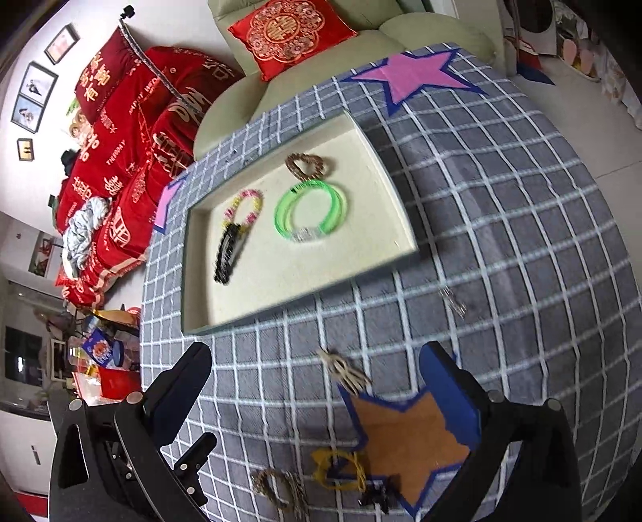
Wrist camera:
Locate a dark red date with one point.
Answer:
I can't answer that: there isn't a dark red date in the photo.
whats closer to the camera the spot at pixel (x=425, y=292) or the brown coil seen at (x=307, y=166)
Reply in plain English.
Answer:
Going with the spot at pixel (x=425, y=292).
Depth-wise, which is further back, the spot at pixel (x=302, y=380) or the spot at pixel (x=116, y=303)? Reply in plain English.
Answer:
That's the spot at pixel (x=116, y=303).
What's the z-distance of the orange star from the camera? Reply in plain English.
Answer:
It's 16.5 cm away.
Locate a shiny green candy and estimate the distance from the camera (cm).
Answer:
I can't see the shiny green candy here.
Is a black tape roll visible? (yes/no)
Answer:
no
